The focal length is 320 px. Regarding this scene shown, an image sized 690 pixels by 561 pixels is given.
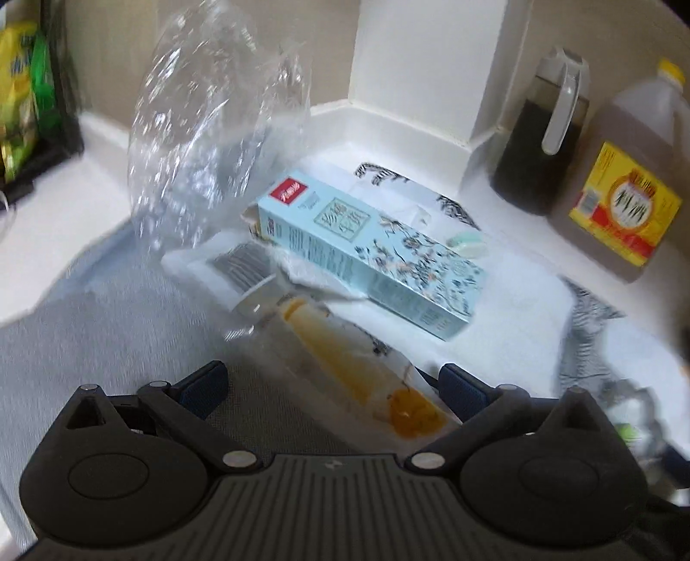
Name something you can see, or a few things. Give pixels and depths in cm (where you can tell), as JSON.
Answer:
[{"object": "crumpled clear plastic bag", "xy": [207, 125]}, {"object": "desk", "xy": [56, 229]}, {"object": "pale blue carton", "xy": [371, 250], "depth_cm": 17.3}]

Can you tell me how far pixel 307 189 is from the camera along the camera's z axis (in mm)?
189

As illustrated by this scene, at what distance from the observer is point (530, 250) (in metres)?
0.246

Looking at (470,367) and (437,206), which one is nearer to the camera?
(470,367)

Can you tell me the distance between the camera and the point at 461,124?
0.277 m

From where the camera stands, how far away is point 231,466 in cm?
5.7

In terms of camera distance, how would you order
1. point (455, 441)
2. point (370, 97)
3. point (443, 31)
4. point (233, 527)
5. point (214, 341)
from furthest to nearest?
point (370, 97)
point (443, 31)
point (214, 341)
point (455, 441)
point (233, 527)

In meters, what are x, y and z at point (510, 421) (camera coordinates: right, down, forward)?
(0.047, 0.036, 0.073)

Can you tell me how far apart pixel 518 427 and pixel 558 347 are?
0.146 m

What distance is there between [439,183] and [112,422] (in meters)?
0.338

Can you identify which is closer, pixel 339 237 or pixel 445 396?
pixel 445 396

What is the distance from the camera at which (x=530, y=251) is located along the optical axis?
0.246 m

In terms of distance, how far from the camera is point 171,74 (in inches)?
5.58

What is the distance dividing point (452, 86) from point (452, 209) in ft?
0.418

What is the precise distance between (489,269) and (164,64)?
0.267 m

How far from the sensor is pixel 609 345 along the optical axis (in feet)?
0.581

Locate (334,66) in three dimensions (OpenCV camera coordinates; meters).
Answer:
(-0.004, -0.231, 0.278)

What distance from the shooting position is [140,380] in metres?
0.137
